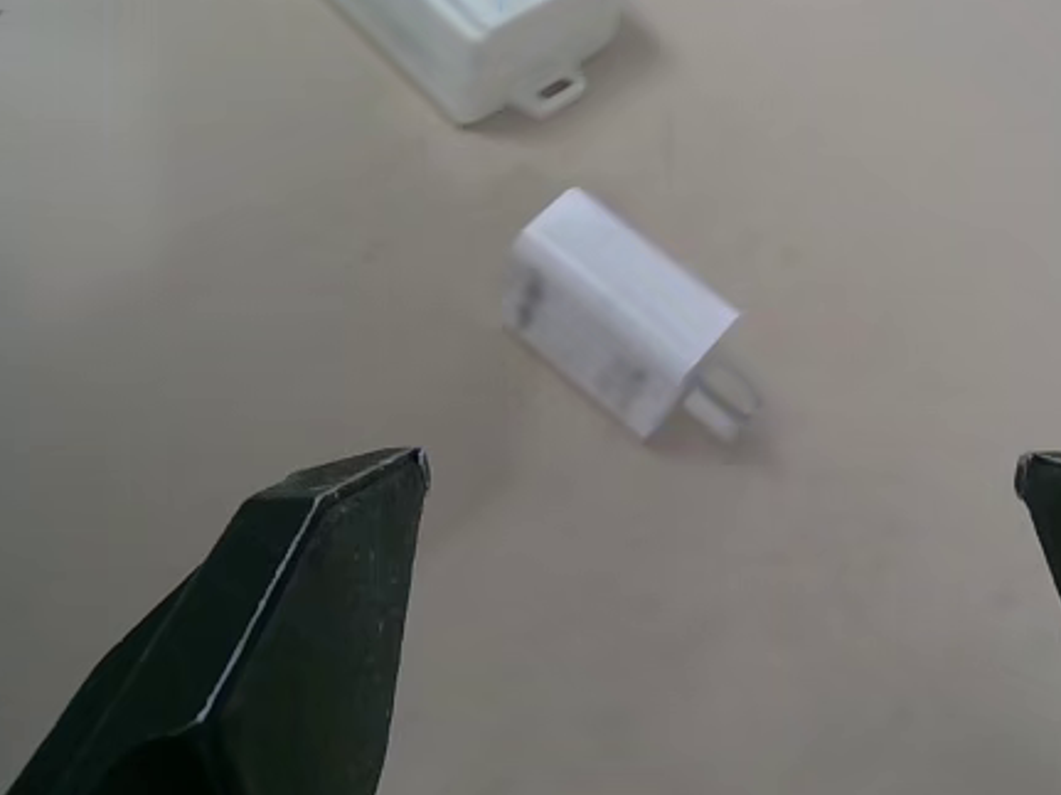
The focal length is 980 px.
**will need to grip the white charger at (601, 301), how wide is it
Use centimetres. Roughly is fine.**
~4 centimetres

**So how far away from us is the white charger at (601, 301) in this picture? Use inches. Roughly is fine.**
~8 inches

